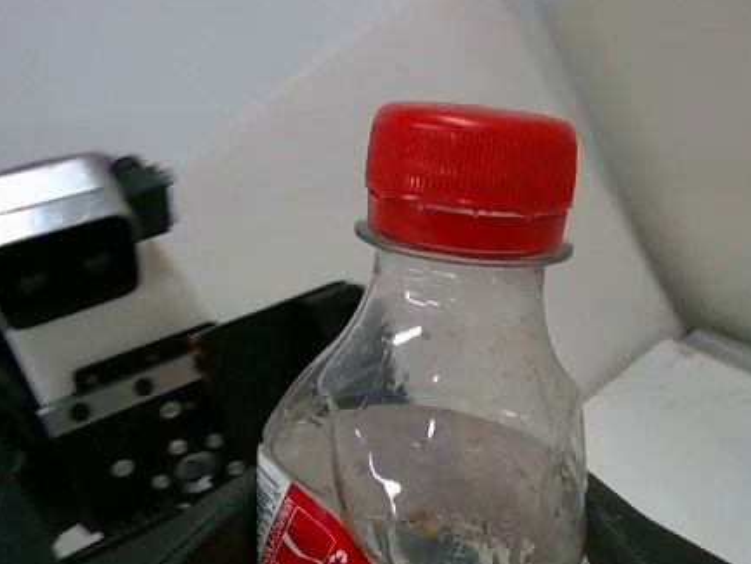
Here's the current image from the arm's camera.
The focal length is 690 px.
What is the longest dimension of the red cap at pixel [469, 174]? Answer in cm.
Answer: ~3.0 cm
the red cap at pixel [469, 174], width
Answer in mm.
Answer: ~19 mm
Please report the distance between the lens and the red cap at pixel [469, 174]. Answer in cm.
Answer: ~9.1 cm
